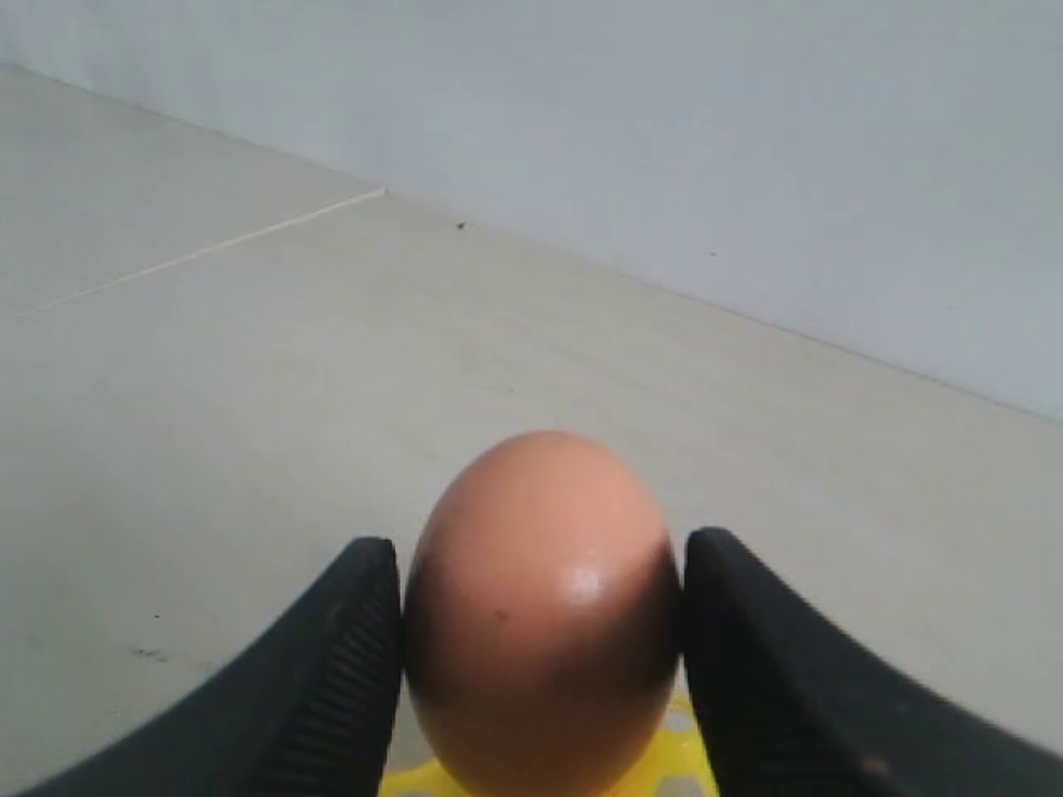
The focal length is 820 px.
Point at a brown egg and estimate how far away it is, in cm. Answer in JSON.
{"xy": [543, 585], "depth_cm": 10.1}
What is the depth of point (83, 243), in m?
0.667
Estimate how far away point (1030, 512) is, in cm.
33.1
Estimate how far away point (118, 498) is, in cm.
38.5
